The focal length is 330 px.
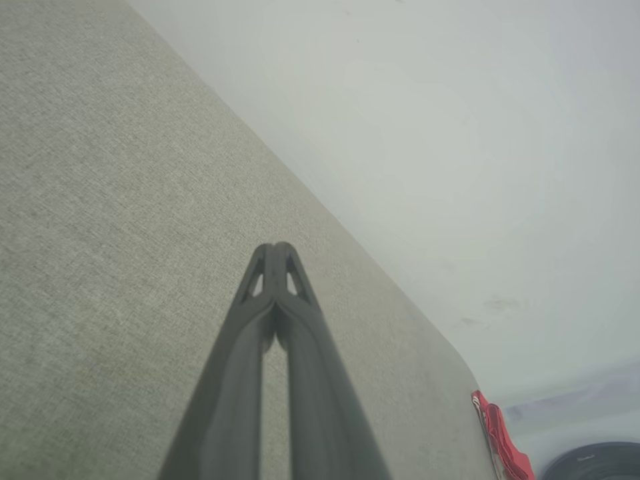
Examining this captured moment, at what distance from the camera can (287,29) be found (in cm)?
51.4

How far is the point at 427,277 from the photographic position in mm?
826

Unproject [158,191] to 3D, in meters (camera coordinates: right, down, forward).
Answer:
(-0.116, -0.035, 0.222)

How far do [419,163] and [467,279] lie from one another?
1.121ft

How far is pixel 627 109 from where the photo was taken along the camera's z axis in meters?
0.58

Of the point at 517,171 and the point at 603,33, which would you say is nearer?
the point at 603,33

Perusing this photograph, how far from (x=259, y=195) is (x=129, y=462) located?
0.24 m

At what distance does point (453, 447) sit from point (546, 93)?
572mm

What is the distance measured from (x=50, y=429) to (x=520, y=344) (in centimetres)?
108.6

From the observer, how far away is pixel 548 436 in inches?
44.39

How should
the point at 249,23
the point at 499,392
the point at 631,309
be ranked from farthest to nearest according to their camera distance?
the point at 499,392
the point at 631,309
the point at 249,23

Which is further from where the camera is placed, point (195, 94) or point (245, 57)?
point (245, 57)

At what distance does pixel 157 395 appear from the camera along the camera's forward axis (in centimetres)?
16.5

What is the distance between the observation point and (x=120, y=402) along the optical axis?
150mm

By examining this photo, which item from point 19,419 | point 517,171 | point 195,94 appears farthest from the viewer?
point 517,171

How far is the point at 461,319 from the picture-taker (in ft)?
2.97

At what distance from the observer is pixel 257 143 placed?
15.33 inches

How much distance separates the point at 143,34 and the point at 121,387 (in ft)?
1.16

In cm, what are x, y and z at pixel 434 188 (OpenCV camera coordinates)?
(23.1, -10.6, 68.0)

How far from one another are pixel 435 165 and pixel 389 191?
0.10 metres

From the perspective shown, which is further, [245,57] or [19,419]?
[245,57]

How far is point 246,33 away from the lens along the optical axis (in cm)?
51.6

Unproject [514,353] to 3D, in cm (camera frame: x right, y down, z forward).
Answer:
(55.4, 32.3, 98.0)
